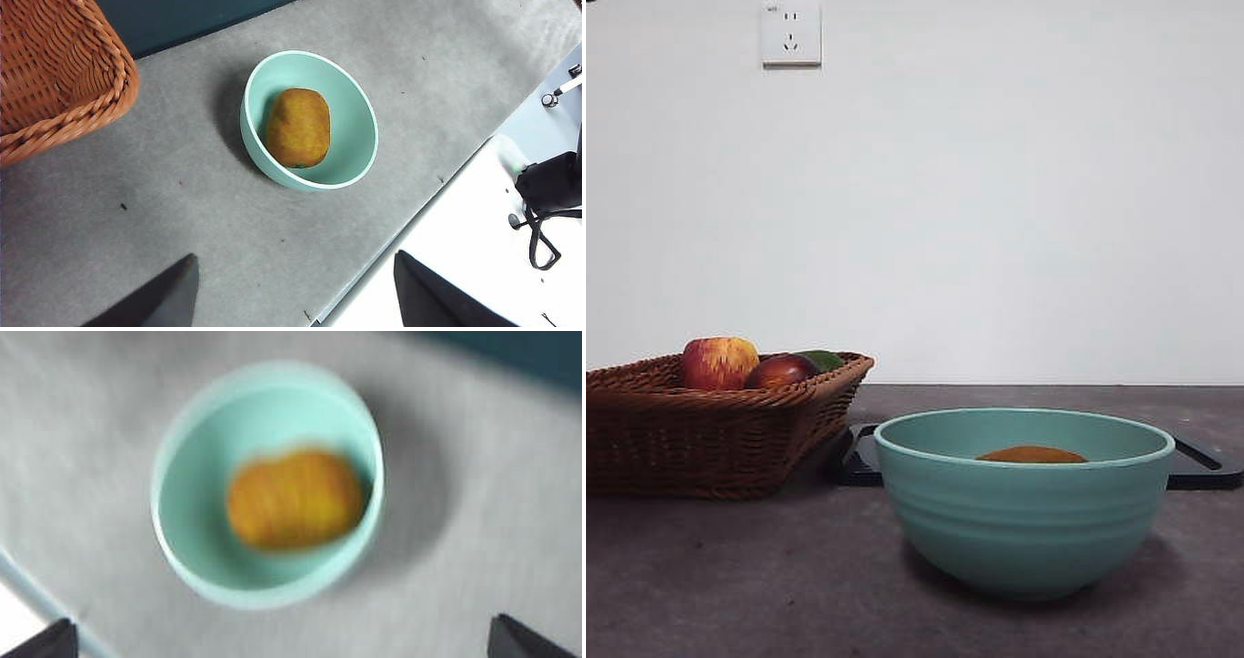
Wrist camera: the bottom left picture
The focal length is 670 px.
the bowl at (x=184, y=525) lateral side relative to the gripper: left
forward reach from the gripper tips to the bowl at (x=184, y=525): 0.21 m
